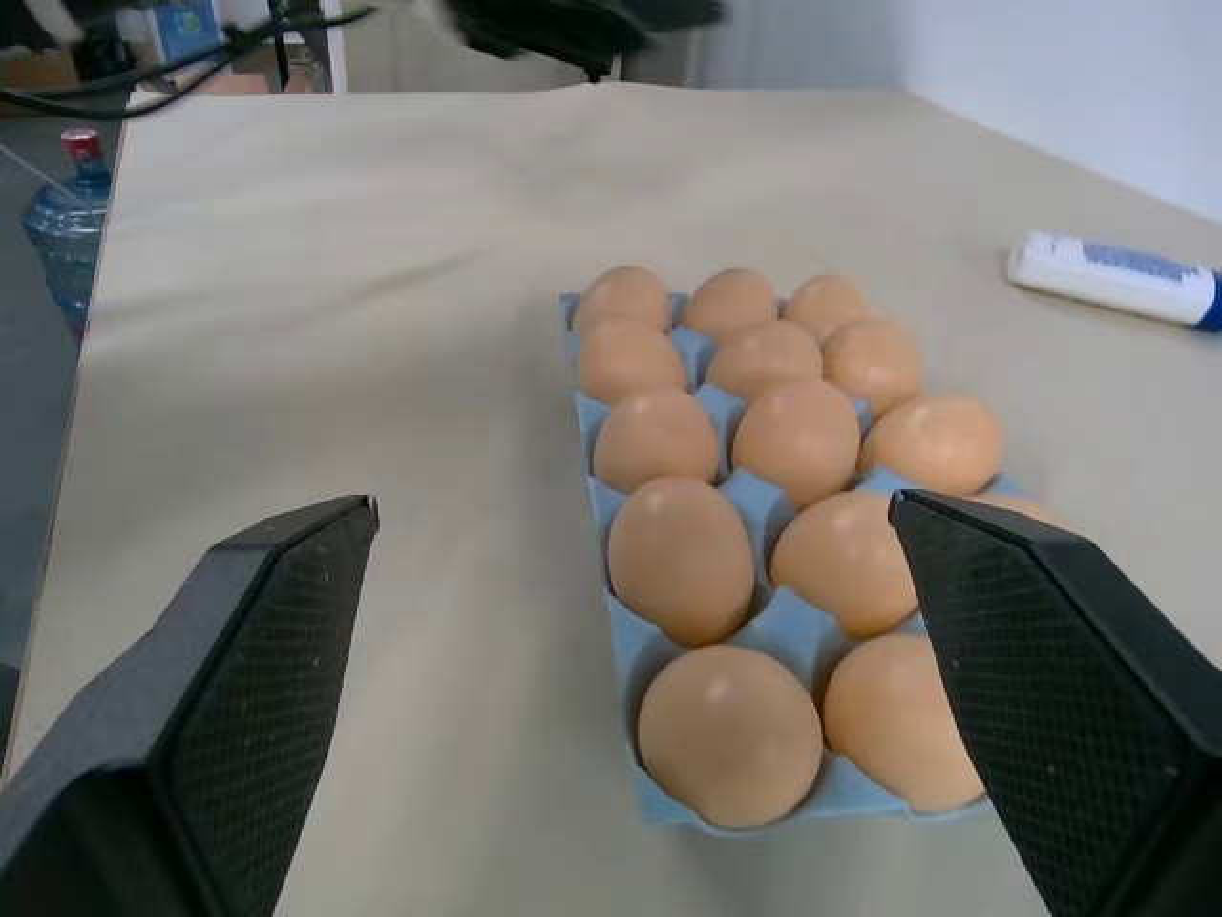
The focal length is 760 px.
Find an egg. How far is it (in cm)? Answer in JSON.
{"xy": [728, 726], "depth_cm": 17.6}
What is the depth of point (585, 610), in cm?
24.4
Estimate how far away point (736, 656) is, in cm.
18.8
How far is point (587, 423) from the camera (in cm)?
26.9
